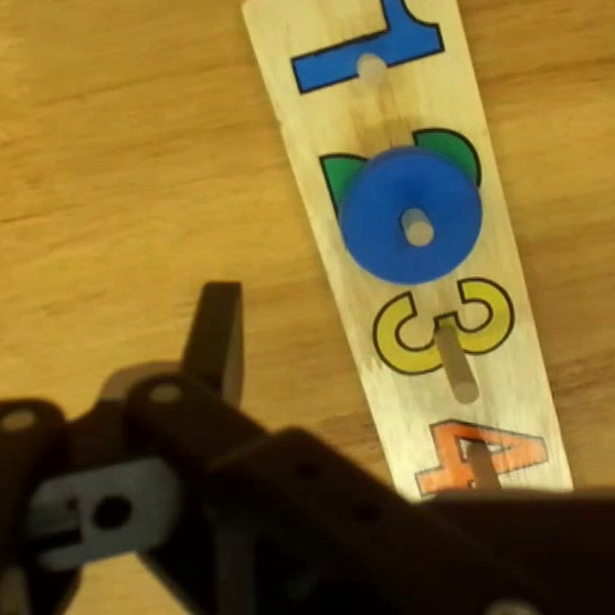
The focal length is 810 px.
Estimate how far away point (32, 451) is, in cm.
9.9
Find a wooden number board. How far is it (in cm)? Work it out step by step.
Pixel: (358, 28)
Endpoints: (323, 262), (507, 211)
Size in pixels = sqrt((507 - 323)**2 + (262 - 211)**2) = 191 px
True size ~ 5.2 cm
Distance from the camera = focal length * true size / size in pixels = 810 * 5.2 / 191 = 22.1 cm
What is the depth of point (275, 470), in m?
0.09
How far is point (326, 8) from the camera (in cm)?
20.2
